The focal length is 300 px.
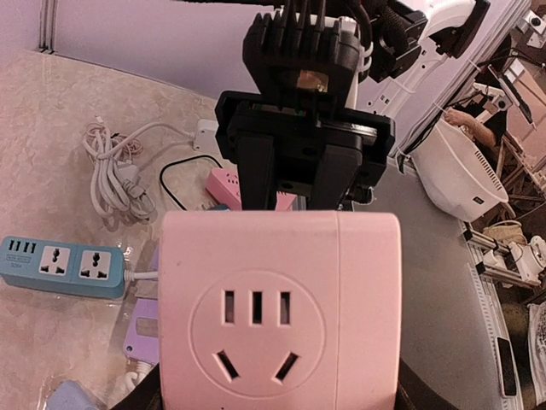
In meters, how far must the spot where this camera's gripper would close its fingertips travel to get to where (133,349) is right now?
0.237

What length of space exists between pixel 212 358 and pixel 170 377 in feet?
0.042

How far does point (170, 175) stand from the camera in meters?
0.456

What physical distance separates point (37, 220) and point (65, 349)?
17.3 cm

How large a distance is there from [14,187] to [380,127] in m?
0.457

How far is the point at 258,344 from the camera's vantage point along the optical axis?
0.065m

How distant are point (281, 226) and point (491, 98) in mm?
913

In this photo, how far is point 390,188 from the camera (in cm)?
71.4

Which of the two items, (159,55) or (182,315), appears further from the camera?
(159,55)

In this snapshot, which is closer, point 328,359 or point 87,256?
point 328,359

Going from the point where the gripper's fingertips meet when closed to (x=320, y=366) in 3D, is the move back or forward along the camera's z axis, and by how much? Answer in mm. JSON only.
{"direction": "back", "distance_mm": 31}

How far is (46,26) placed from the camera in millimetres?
512

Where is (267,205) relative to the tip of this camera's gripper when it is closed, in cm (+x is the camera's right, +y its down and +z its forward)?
(-0.4, -5.1, 5.7)

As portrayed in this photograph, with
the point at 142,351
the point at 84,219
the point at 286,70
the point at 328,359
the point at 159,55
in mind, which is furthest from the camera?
the point at 159,55

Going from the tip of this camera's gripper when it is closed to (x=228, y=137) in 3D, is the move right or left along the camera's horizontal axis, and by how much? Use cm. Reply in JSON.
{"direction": "left", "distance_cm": 2.6}

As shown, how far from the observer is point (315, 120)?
14.8cm

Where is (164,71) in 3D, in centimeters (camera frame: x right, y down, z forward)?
(-26.9, -32.9, 65.7)

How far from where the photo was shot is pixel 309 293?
68 millimetres

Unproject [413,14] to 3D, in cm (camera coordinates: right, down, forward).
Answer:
(11.9, -16.3, 20.2)

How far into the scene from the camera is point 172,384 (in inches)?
2.46

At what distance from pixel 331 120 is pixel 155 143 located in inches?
16.19

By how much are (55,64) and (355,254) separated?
2.433 ft

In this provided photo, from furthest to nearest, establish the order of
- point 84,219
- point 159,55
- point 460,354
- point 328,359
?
point 159,55 > point 460,354 > point 84,219 > point 328,359

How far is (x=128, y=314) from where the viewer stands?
30.4cm

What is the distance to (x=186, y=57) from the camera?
63.2 cm

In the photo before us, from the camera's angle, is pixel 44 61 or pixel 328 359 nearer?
pixel 328 359

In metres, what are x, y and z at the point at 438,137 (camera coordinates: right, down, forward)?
(0.446, -0.186, 0.723)
